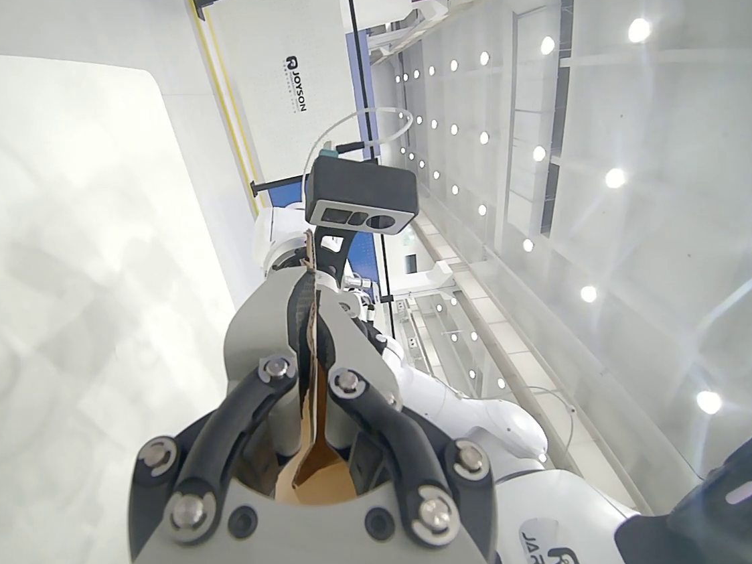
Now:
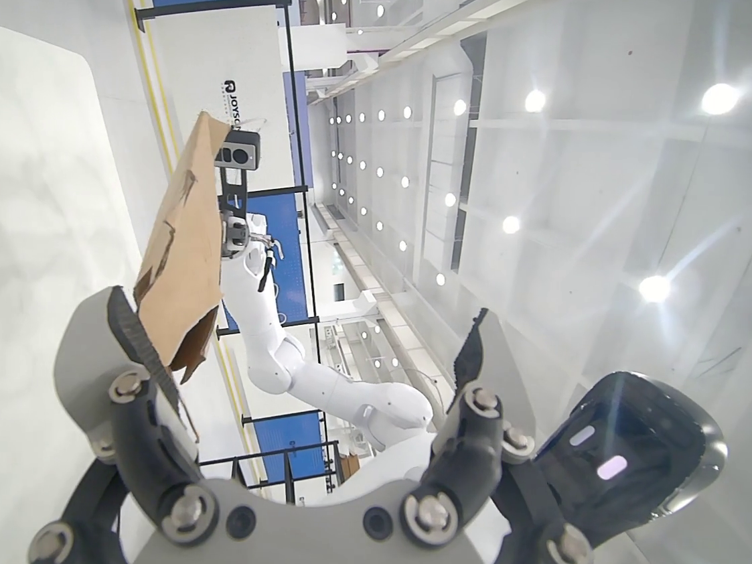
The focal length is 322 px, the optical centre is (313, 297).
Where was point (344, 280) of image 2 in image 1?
[416, 251]
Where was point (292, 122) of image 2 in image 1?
[358, 89]
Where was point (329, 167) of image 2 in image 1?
[397, 131]
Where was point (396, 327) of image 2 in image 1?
[476, 300]
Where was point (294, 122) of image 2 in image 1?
[360, 88]
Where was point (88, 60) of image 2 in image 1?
[155, 61]
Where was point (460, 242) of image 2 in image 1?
[552, 201]
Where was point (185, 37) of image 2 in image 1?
[242, 18]
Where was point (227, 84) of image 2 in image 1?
[289, 60]
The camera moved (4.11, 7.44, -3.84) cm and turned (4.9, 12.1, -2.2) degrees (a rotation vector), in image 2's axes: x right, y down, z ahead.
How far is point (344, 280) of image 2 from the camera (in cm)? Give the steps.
In image 1: (416, 251)
Lens distortion: small
Corrected for the turn = (416, 251) rotated by (-4.9, -12.1, 2.2) degrees = (345, 283)
Parallax in y = 283 - 280 = 3 px, too small to triangulate
Depth ~ 715.1 cm
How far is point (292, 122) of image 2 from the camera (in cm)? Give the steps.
In image 1: (358, 89)
Lens distortion: small
Corrected for the turn = (358, 89) rotated by (-4.9, -12.1, 2.2) degrees = (296, 128)
Parallax in y = 128 - 122 = 6 px, too small to triangulate
Depth ~ 286.9 cm
